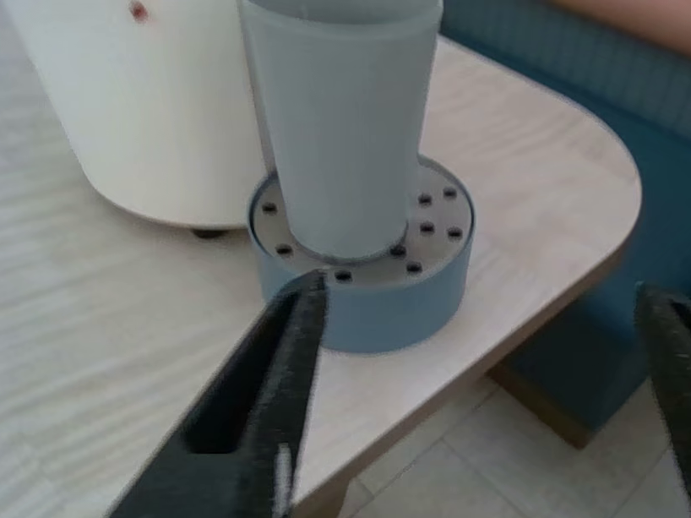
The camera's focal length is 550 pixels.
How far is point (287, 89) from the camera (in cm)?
20.2
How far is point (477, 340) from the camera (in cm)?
29.7
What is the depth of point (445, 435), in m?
1.05
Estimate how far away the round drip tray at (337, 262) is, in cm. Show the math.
Physical span ~ 10.3 cm
Endpoints: (259, 271), (470, 247)
Span in the image = sqrt((470 - 259)**2 + (271 - 247)**2) = 212 px
Depth = focal length * physical span / span in the image = 550 * 10.3 / 212 = 26.7 cm
